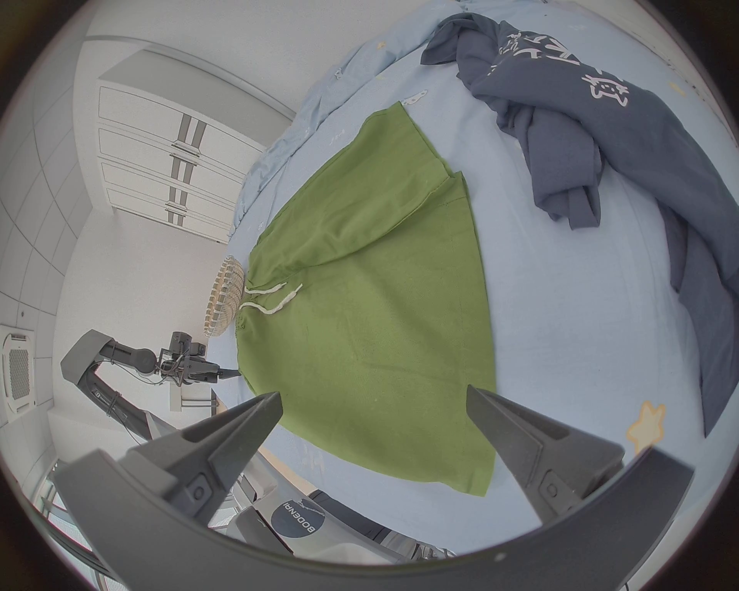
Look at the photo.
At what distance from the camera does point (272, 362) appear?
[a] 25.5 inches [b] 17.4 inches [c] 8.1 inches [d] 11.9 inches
d

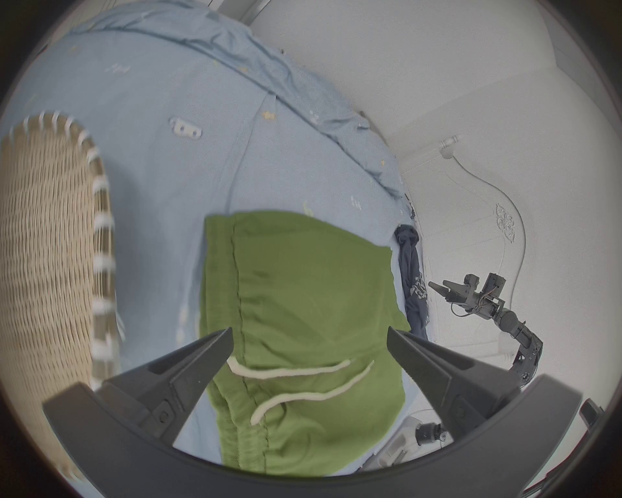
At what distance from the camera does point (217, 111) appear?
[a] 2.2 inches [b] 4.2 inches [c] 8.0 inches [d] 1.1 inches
c

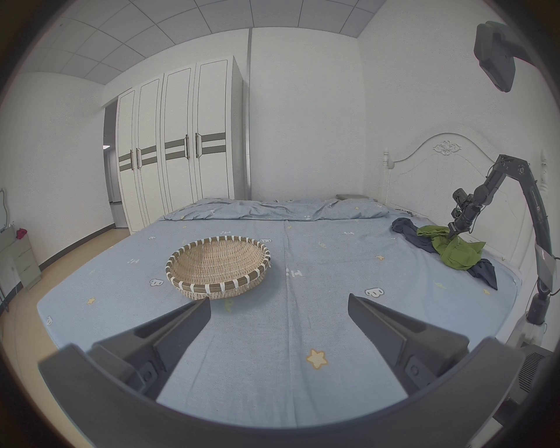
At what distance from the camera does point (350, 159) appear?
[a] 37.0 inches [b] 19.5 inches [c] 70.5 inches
c

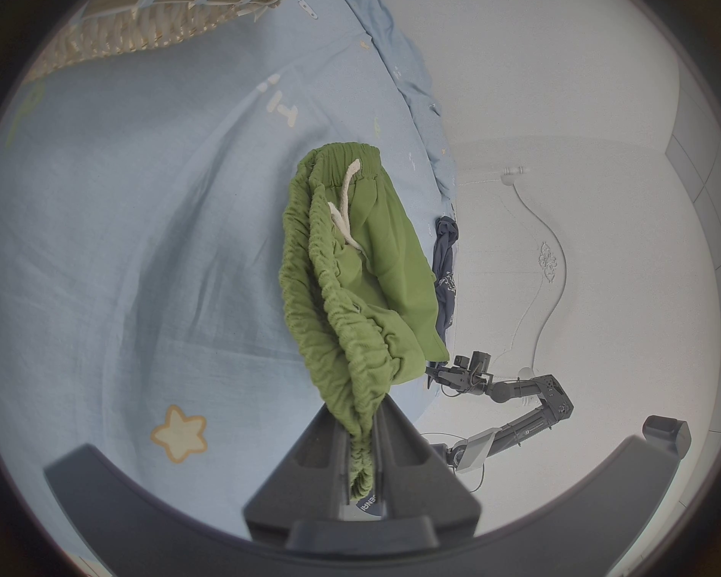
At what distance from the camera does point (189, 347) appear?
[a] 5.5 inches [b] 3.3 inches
b

